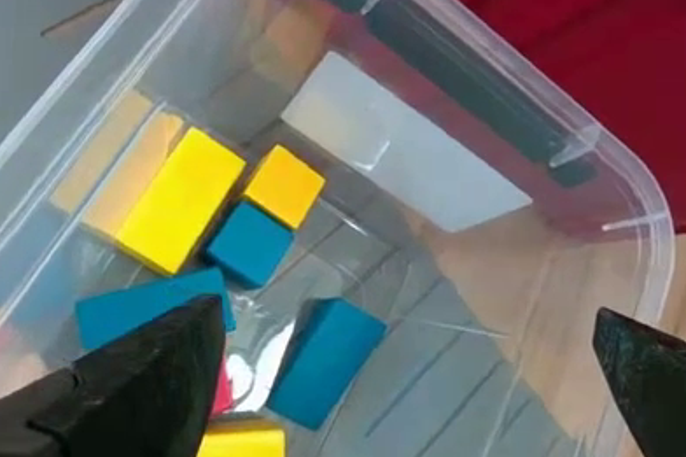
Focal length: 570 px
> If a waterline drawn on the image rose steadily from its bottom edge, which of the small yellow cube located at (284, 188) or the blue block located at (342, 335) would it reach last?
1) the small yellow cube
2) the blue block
1) the small yellow cube
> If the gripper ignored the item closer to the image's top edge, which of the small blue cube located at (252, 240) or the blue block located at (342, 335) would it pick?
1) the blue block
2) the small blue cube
1) the blue block
